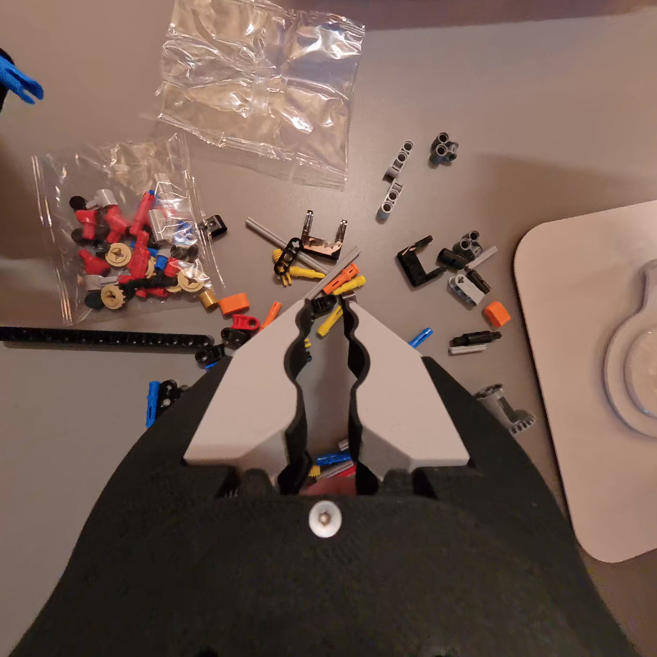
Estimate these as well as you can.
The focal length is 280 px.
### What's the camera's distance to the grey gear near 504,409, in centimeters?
16.6 cm.

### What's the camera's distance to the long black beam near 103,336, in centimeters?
14.4 cm.

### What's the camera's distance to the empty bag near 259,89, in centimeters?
16.1 cm.

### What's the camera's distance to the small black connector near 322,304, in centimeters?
16.1 cm.

